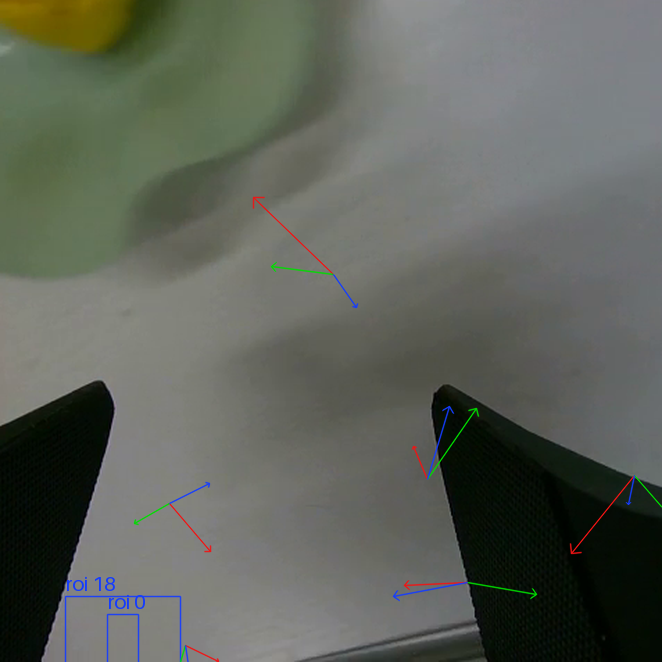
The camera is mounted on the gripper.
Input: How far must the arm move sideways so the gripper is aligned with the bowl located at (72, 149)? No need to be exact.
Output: Left: 69 mm.
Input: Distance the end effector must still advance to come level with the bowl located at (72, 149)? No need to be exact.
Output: 82 mm.
